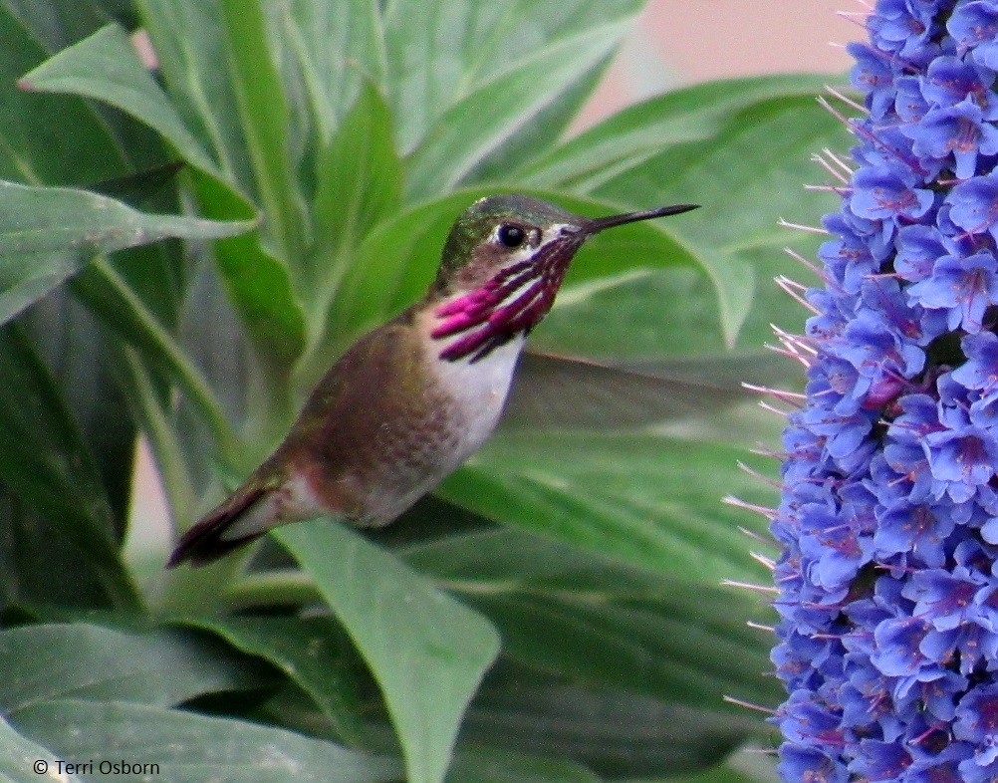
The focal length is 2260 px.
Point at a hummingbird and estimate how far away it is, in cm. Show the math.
Position in the image: (414, 383)
Edge pixels: (170, 566), (661, 207)
Apparent size = √((661 − 170)² + (566 − 207)²) = 608 px
Actual size ≈ 7.7 cm
Distance = focal length × actual size / apparent size = 2260 × 7.7 / 608 = 28.6 cm
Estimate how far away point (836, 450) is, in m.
0.22
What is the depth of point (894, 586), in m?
0.22
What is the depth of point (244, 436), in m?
0.31
